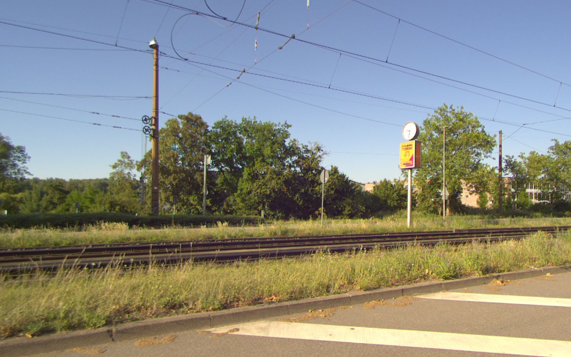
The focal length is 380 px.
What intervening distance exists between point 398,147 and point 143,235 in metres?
13.2

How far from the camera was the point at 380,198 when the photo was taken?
169 ft

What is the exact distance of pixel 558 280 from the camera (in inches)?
266

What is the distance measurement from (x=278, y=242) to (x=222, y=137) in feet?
103

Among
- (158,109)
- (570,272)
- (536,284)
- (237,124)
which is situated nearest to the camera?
(536,284)

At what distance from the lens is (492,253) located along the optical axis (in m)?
7.94

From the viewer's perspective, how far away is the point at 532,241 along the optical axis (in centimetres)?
889

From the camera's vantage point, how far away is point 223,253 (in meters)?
9.18

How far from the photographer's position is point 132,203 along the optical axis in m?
45.8

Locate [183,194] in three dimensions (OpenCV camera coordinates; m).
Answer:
(-11.38, 1.73, 42.26)

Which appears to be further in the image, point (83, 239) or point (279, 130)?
point (279, 130)

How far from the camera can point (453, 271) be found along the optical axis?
665cm

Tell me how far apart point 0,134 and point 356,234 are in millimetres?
81651

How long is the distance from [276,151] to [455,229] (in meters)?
26.6

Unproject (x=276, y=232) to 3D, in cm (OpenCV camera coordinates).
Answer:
(-37, 202, 1452)

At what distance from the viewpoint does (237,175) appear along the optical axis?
4445 centimetres

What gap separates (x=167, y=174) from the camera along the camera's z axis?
132ft

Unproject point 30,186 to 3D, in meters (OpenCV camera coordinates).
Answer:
(-42.98, 1.31, 65.17)

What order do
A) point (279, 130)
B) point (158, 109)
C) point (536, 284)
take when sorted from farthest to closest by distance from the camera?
1. point (279, 130)
2. point (158, 109)
3. point (536, 284)

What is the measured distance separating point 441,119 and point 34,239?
146 ft

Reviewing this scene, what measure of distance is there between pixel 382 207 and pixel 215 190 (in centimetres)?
2206

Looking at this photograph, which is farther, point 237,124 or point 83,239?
point 237,124

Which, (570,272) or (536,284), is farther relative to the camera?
(570,272)
